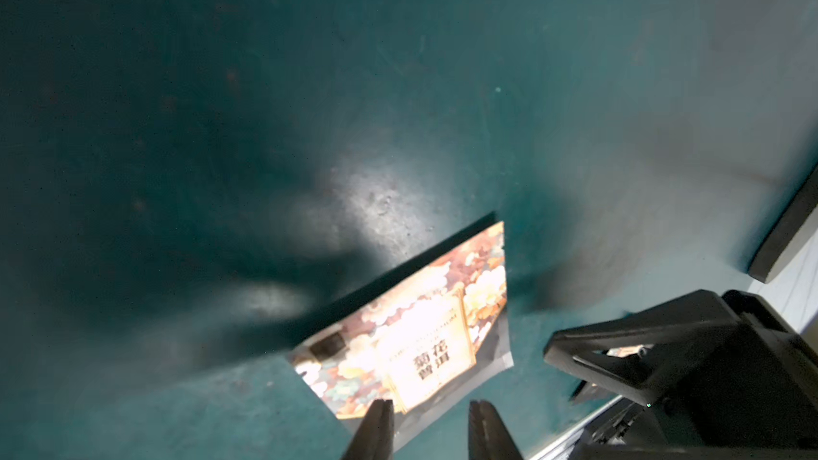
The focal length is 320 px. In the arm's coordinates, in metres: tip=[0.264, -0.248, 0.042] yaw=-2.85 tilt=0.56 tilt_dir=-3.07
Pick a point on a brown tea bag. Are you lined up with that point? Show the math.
Brown tea bag: at (415, 338)
Going straight down, the gripper lands at: (389, 342)
Gap right in the picture ≈ 0.011 m
Gap up in the picture ≈ -0.004 m
Picture right, in the arm's axes = (cos(yaw), sin(yaw)) = (cos(-2.85), sin(-2.85)) = (-0.958, -0.287)
Picture up, in the arm's axes = (-sin(yaw), cos(yaw)) = (0.287, -0.958)
Move = gap right * picture right + gap up * picture up = 0.011 * (-0.958, -0.287) + (-0.004) * (0.287, -0.958) = (-0.012, 0.001) m
Target = tip + move = (0.264, -0.248) + (-0.012, 0.001) = (0.252, -0.247) m
Length of the move = sqrt((-0.012)^2 + 0.001^2) = 0.012 m
Lined up (within 0.02 m)? 0.012 < 0.02, so yes
